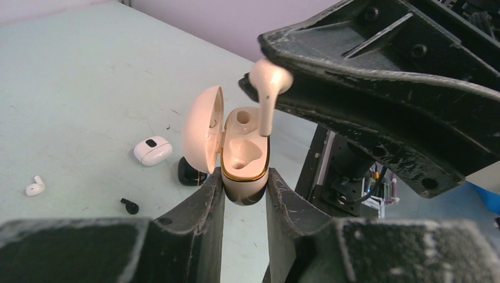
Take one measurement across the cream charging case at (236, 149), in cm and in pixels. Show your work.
Physical span ≈ 4.1 cm
Opposite edges: (186, 121), (268, 168)
Span in pixels = √((268 - 186)² + (168 - 121)²) = 95 px
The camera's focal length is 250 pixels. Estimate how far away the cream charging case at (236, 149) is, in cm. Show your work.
Distance from the camera = focal length × physical span / span in pixels = 250 × 4.1 / 95 = 10.8 cm
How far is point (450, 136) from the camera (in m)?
0.118
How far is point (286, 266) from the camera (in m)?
0.065
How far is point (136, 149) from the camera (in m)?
0.385
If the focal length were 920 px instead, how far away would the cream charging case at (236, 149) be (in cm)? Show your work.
Distance from the camera = focal length × physical span / span in pixels = 920 × 4.1 / 95 = 39.7 cm
